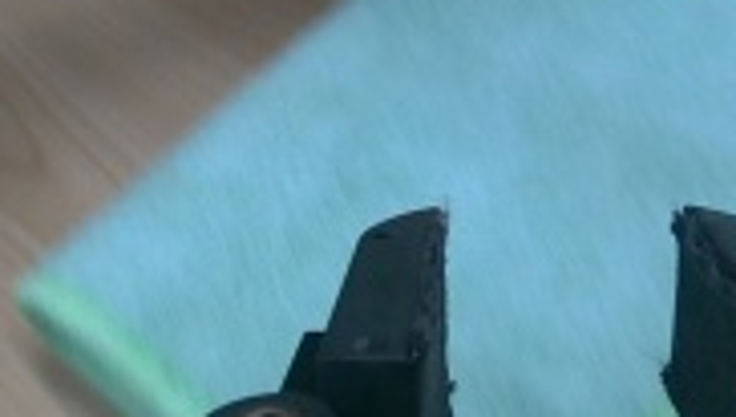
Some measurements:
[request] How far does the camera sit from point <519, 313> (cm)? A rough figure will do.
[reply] About 16 cm.
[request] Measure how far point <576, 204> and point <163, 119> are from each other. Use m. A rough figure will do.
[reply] Roughly 0.10 m in a straight line.
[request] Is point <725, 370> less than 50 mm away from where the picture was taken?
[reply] No.
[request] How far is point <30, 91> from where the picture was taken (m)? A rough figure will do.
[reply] 0.24 m from the camera.
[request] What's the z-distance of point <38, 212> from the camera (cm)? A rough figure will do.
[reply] 21 cm.
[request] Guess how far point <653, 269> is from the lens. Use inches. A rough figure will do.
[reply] About 6 in.
